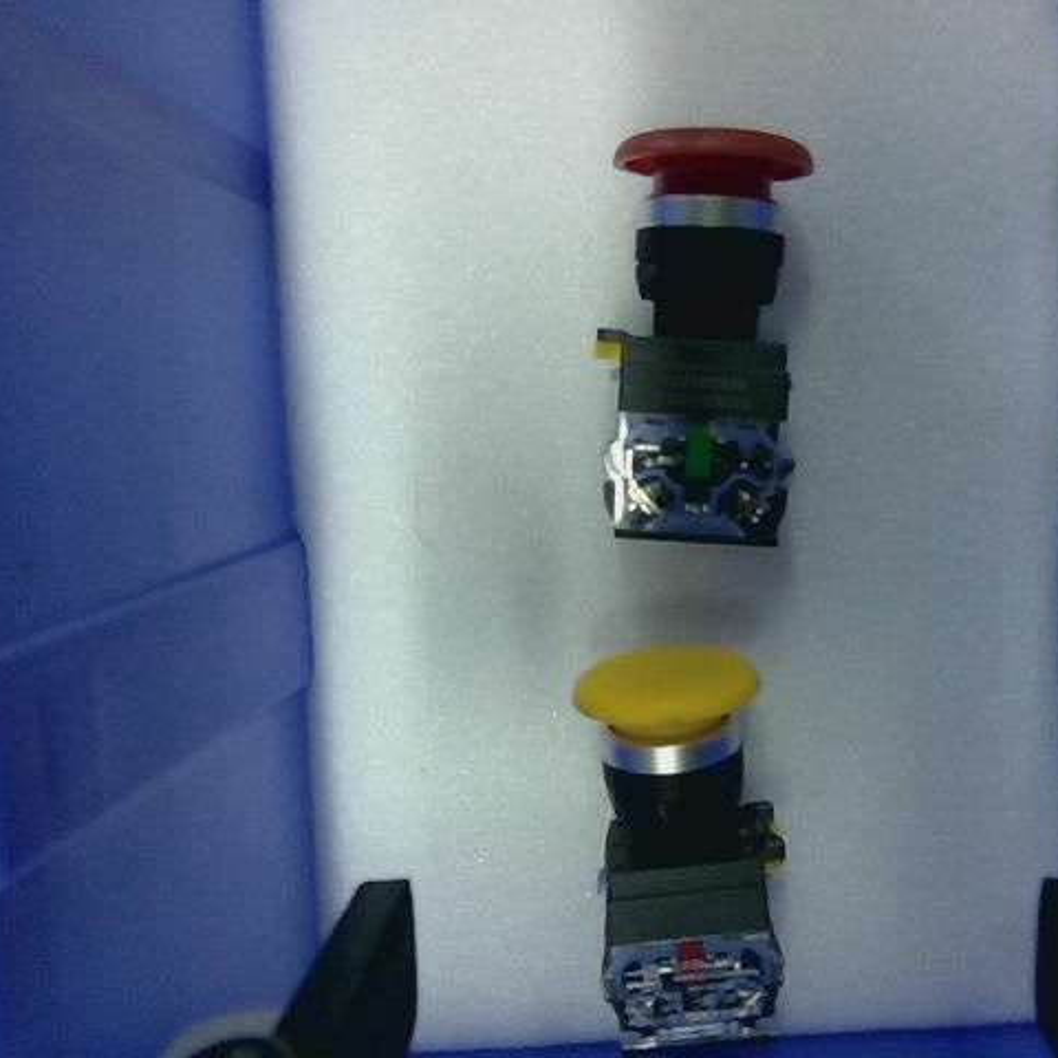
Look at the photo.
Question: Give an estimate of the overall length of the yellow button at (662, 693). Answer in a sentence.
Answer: It comes to about 3.7 cm.

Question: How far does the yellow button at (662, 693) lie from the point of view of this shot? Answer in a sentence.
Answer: It's roughly 21.0 cm from the lens.

